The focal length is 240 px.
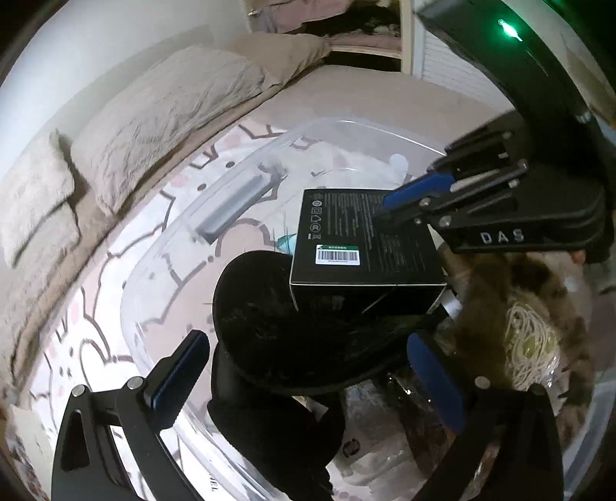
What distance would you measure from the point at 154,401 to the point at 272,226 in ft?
1.150

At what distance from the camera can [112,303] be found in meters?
0.368

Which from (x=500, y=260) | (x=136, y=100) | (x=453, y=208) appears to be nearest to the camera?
(x=453, y=208)

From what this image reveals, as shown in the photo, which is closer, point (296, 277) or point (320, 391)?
point (320, 391)

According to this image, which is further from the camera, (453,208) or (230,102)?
(230,102)

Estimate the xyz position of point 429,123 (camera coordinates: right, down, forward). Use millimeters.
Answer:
(319, -363, 468)

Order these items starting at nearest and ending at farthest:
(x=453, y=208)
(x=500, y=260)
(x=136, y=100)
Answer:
(x=453, y=208)
(x=500, y=260)
(x=136, y=100)

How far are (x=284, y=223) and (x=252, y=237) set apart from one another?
5.8 centimetres

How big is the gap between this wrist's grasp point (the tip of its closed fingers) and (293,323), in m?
0.021

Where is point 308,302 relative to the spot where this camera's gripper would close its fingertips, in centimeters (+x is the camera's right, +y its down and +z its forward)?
(0.2, -1.1, 2.0)

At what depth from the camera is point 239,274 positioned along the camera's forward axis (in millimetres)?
178

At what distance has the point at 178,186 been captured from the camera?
496 millimetres

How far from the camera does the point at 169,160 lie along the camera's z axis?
545 mm

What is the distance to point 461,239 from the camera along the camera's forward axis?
9.0 cm

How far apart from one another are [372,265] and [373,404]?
9.4 centimetres

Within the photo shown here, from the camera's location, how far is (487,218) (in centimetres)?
7.8

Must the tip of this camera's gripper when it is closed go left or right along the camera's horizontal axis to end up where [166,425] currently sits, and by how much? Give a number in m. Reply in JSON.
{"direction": "left", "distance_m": 0.052}

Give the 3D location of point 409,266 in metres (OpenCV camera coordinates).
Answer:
(0.066, 0.001, 0.141)

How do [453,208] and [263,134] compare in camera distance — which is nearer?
[453,208]

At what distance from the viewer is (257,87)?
0.611 meters

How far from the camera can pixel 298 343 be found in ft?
0.450

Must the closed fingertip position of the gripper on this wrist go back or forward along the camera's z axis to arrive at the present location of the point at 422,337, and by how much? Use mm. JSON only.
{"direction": "back", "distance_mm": 35}

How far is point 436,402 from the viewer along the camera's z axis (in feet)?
0.234

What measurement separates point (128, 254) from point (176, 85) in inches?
21.39

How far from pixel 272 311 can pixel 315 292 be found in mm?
35

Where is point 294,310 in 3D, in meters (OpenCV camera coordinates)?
(-0.008, 0.031, 0.157)

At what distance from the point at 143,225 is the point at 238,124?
39.3 cm
